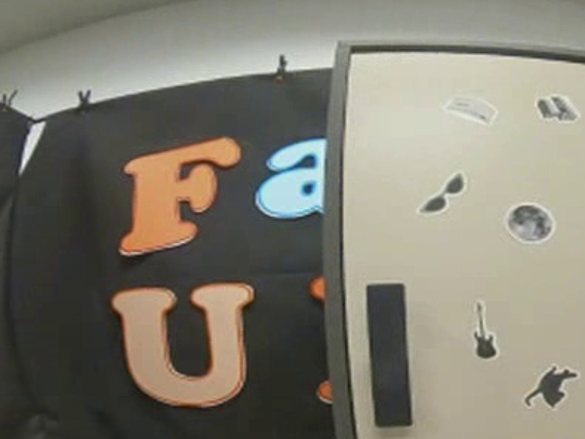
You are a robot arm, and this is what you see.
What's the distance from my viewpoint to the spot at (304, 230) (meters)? Maybe 0.983m.
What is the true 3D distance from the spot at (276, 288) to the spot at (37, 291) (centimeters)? I'd say 59.1cm.
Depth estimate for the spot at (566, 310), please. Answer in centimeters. It's roughly 35.5cm from the lens.
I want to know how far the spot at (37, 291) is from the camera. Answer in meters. Maybe 1.009m.
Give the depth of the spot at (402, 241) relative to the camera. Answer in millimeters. Approximately 401mm.
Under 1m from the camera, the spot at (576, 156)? yes
